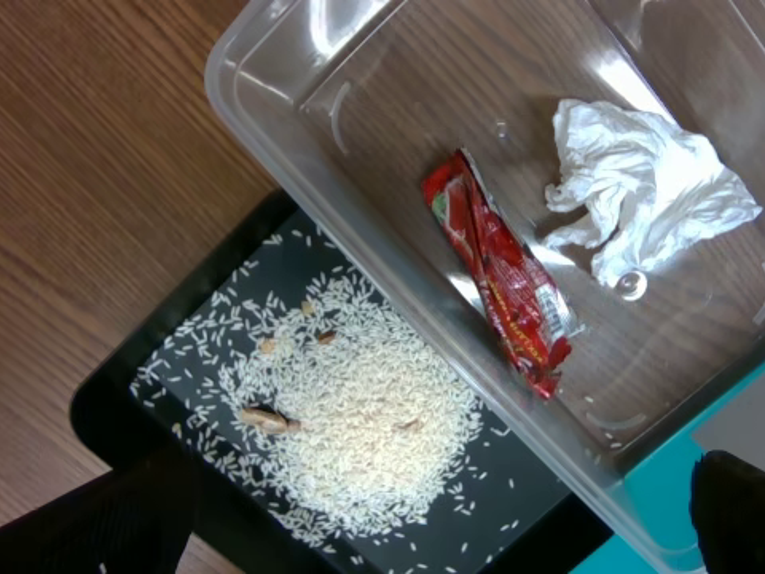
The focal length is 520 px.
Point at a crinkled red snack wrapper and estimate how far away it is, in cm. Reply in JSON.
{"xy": [529, 316], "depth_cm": 29.0}
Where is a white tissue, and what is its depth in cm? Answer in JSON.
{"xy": [654, 184], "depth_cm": 24.6}
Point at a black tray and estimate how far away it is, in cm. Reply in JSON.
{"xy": [121, 429], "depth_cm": 29.4}
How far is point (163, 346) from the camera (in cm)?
30.5
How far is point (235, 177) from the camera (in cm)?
29.2
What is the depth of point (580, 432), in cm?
33.1
